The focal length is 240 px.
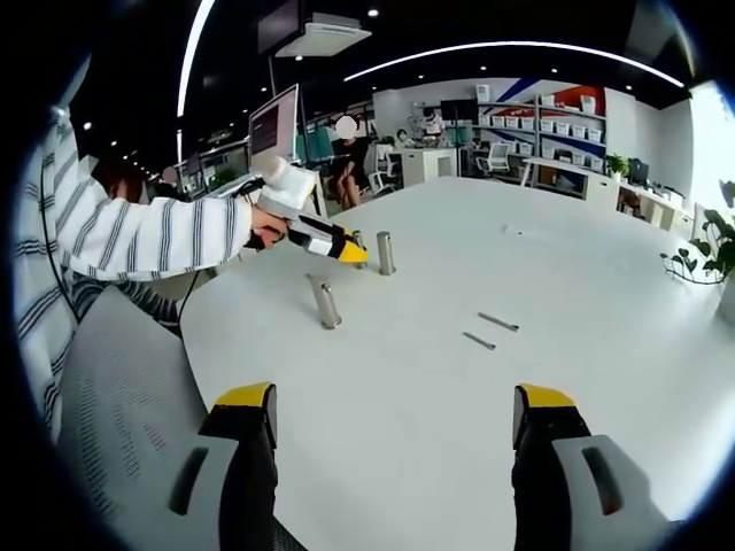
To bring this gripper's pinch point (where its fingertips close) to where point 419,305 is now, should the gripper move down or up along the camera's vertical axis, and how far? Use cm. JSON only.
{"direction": "up", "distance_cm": 3.1}

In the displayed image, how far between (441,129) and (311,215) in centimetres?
462.4

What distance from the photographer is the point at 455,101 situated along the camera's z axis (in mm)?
2943

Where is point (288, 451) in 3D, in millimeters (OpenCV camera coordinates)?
(-79, 143, 156)

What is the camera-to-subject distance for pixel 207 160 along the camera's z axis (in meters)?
3.683

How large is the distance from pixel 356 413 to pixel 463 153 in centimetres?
504.7

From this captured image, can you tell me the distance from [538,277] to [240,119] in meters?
5.913

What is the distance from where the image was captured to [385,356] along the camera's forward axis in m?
0.241

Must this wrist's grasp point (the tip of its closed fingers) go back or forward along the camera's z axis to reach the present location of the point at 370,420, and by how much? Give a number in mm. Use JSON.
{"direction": "forward", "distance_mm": 55}

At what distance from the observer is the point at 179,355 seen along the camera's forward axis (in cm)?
26.0

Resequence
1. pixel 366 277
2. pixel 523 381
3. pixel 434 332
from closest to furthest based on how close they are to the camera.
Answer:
pixel 523 381
pixel 434 332
pixel 366 277

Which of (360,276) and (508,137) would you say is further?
(508,137)

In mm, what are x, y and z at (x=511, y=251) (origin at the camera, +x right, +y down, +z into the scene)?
(231, -53, 394)

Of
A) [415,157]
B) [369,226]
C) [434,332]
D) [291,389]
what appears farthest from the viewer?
[415,157]

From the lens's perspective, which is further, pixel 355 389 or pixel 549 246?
pixel 549 246

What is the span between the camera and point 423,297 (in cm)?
31.5

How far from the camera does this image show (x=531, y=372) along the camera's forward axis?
0.194 meters

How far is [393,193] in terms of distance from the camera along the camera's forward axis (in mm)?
828

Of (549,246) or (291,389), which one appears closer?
(291,389)

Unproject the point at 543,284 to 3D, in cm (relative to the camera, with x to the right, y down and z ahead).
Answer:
(23.7, 0.4, 30.4)

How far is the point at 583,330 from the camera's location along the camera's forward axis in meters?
0.219

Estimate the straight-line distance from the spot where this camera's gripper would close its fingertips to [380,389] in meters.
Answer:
0.090

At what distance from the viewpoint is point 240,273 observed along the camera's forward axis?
0.442 m

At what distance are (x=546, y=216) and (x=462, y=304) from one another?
1.568ft

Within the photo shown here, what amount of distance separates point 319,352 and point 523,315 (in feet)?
0.797

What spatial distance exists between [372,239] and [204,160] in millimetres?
5499

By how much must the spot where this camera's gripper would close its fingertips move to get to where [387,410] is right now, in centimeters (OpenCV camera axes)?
(0.0, 4.9, 6.3)
